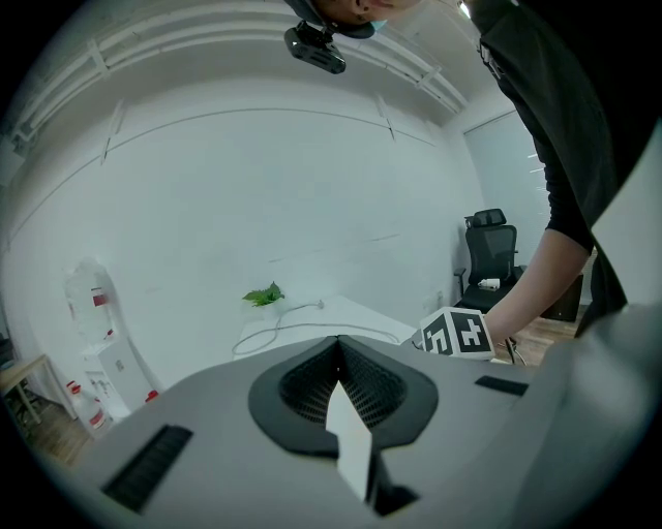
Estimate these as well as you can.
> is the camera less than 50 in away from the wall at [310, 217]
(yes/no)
Yes.
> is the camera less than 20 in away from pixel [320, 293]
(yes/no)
No.
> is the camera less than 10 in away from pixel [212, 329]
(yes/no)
No.
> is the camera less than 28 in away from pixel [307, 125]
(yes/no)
No.
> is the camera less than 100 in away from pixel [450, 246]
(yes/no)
Yes.
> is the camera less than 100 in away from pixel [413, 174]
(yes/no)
Yes.
